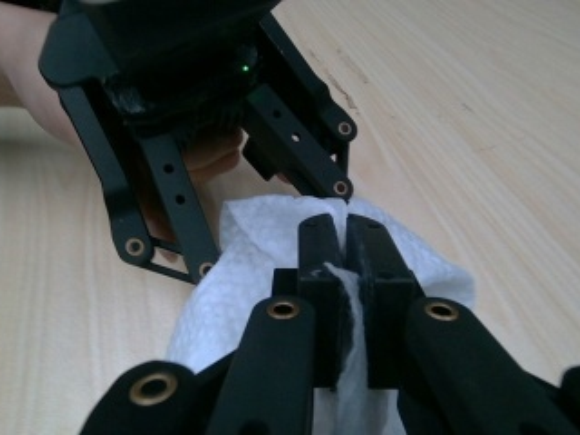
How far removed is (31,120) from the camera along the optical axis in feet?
0.904

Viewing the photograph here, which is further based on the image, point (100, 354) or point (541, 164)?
point (541, 164)

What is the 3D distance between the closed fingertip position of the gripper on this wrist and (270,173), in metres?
0.062

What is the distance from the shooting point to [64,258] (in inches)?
7.92

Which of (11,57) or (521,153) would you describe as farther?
(521,153)

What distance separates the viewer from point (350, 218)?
0.101 metres

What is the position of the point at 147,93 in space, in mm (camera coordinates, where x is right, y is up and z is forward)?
(-42, 37, 118)

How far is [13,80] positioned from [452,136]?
24.6 centimetres

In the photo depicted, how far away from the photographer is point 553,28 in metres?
0.379

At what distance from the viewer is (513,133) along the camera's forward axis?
0.269 metres

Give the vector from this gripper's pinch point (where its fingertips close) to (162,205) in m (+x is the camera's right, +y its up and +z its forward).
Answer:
(-0.051, 0.010, 0.012)

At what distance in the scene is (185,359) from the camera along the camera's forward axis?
3.50 inches

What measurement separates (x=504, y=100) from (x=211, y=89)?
0.259 metres

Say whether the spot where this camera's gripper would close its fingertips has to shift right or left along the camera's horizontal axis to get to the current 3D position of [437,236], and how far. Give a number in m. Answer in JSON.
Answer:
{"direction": "right", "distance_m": 0.068}

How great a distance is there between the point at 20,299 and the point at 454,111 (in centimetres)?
29.0

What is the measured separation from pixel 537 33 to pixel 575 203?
23.3 centimetres

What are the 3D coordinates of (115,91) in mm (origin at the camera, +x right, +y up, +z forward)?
(-51, 37, 116)

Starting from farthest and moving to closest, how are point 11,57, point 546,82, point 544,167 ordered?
point 546,82 > point 544,167 > point 11,57

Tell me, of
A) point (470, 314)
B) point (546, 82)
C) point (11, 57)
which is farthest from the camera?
point (546, 82)

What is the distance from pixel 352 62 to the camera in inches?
12.96

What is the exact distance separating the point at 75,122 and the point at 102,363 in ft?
0.341

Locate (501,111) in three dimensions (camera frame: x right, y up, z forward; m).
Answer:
(0.156, 0.078, 0.286)

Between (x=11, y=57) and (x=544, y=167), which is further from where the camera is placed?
(x=544, y=167)

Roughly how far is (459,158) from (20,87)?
9.26 inches

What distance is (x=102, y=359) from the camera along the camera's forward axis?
0.168m

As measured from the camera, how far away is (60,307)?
183mm

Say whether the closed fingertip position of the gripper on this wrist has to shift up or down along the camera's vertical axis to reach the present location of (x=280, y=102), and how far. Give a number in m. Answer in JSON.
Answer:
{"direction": "up", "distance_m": 0.046}
